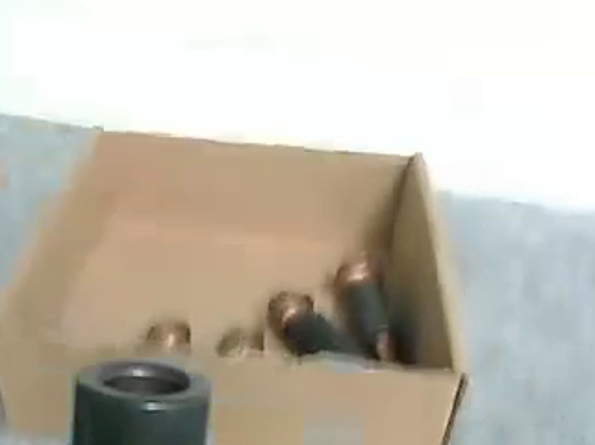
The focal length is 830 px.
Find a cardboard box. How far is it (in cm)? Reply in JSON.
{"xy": [186, 228], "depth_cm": 40.9}
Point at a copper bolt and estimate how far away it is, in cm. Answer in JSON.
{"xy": [162, 332], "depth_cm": 31.8}
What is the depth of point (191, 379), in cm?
11.7
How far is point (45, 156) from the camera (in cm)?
47.8
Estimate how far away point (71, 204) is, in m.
0.342
